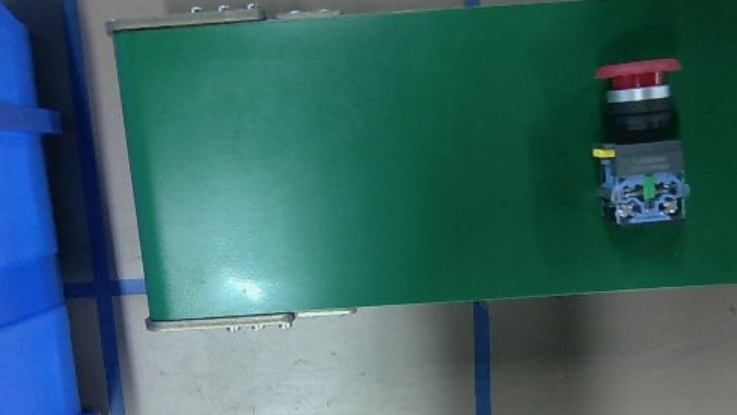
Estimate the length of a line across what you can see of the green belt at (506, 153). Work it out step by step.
True size ≈ 14.8 cm
Edge pixels: (497, 6), (515, 297)
Size in the image = √((515 - 497)² + (297 - 6)²) = 292 px
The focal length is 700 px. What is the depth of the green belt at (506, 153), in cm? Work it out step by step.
Distance = focal length · true size / size in the image = 700 · 14.8 / 292 = 35.5 cm
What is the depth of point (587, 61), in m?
0.355
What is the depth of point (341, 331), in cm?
44.9
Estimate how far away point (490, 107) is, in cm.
35.9
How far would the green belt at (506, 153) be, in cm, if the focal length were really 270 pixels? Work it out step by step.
Distance = focal length · true size / size in the image = 270 · 14.8 / 292 = 13.7 cm
